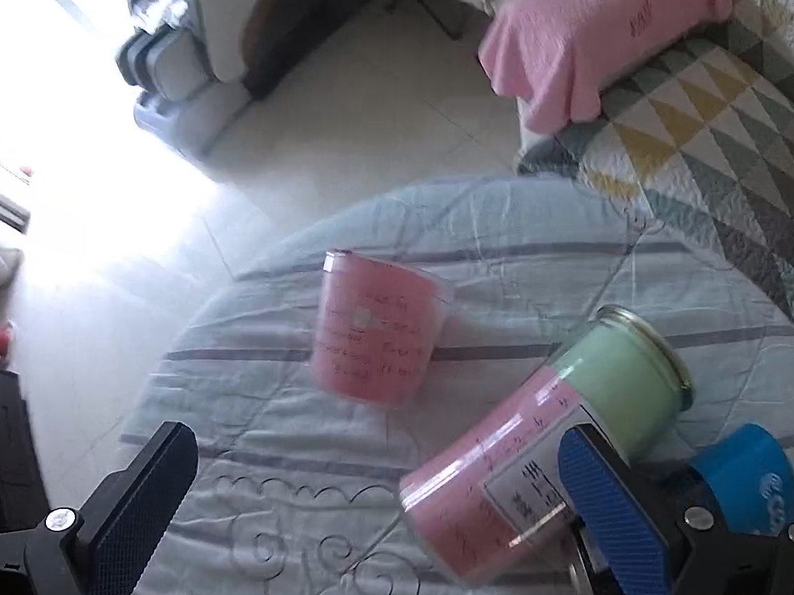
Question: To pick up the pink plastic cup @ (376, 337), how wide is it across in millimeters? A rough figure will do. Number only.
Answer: 60

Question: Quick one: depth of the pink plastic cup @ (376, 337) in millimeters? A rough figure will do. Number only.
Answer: 201

